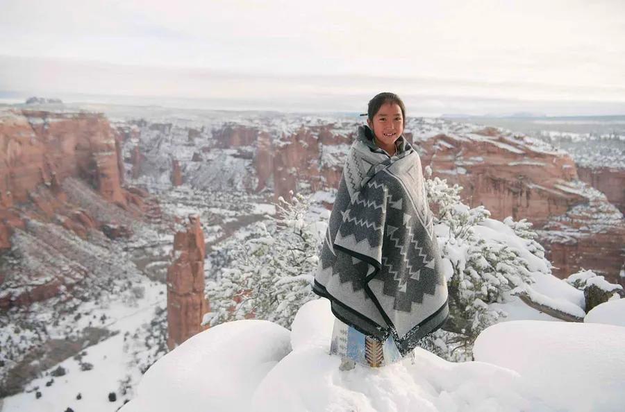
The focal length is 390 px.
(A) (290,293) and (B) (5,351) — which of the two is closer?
(A) (290,293)

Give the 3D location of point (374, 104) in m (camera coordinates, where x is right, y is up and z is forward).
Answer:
(0.34, 0.56, 2.13)

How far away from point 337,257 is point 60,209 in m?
44.4

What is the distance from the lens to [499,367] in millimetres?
2137

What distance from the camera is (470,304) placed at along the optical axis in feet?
15.9

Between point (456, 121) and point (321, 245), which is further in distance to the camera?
point (456, 121)

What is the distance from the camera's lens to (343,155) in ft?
99.7

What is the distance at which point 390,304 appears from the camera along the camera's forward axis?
7.00ft

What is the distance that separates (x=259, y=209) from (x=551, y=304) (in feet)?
163

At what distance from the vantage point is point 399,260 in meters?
2.11

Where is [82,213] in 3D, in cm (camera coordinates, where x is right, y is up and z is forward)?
(-2327, -81, 3922)

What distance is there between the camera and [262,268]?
21.4 feet

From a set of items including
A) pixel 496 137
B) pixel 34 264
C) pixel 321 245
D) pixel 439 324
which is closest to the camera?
pixel 439 324

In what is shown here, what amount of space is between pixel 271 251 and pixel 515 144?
69.9 feet

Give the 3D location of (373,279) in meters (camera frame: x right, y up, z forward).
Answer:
(0.34, -0.41, 2.14)

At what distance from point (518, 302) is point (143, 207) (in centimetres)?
5037

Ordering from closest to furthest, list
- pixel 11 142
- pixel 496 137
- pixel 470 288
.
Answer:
1. pixel 470 288
2. pixel 496 137
3. pixel 11 142

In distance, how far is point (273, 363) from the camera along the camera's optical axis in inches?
110

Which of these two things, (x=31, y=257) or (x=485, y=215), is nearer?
(x=485, y=215)

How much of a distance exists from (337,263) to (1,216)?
127ft

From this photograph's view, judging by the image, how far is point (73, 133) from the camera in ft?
149

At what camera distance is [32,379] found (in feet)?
56.0

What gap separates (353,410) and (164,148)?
79452 millimetres
